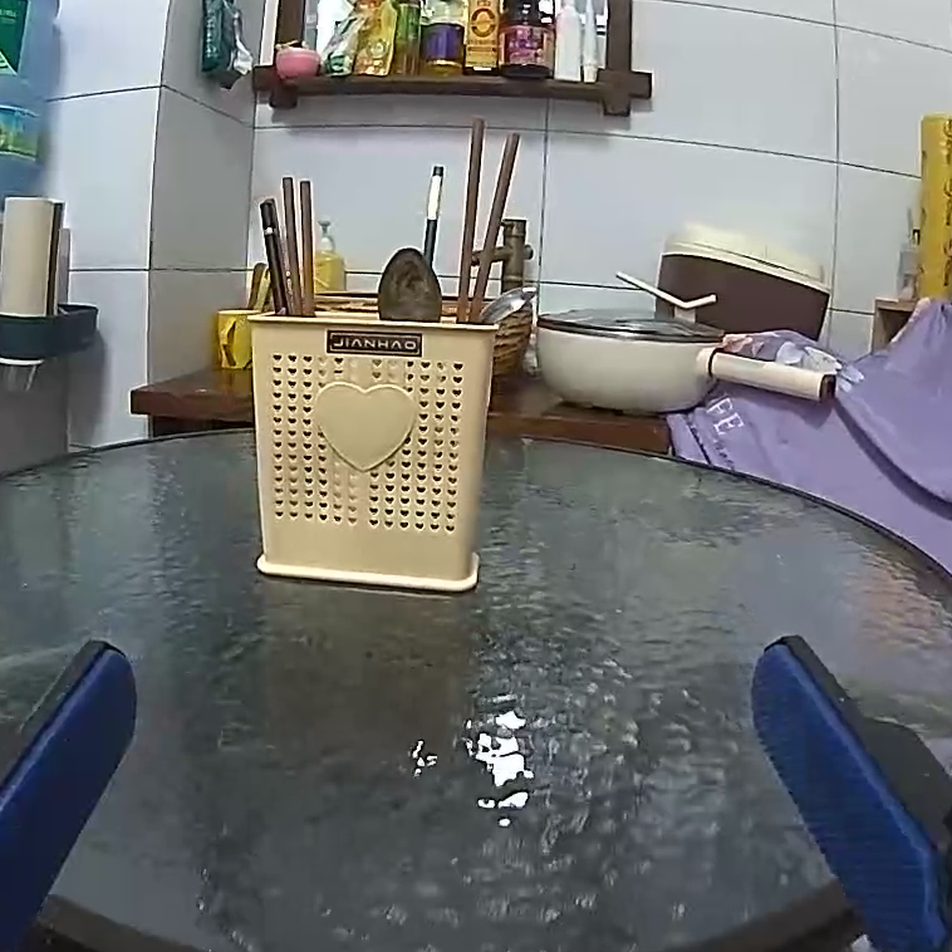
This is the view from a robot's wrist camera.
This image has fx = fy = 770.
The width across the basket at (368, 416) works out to 13.3 cm.
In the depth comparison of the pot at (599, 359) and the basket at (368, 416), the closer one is the basket.
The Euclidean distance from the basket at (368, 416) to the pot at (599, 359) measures 66.4 cm.
